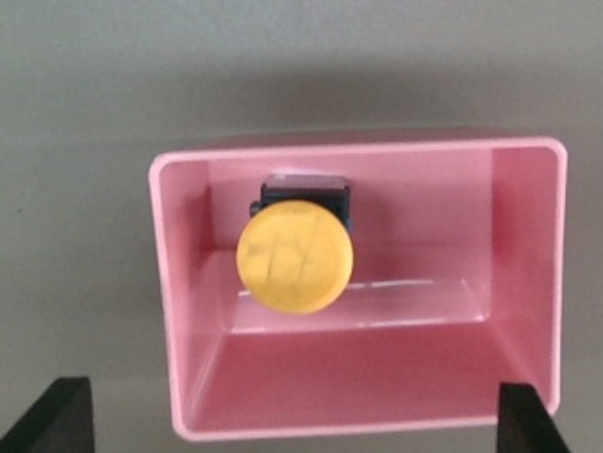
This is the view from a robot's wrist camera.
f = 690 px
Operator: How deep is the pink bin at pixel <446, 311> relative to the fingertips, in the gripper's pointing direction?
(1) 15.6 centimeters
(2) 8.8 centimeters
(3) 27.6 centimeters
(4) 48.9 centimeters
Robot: (1)
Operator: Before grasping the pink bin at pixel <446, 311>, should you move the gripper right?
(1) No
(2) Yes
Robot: (2)
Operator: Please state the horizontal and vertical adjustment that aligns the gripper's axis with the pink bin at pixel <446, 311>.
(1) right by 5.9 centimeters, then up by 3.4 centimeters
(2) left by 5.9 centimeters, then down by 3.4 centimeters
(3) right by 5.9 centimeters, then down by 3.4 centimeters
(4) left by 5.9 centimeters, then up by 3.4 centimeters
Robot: (3)
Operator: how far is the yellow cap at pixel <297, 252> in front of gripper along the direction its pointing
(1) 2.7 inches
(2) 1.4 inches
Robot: (1)
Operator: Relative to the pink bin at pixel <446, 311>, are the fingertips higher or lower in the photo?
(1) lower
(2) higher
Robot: (1)
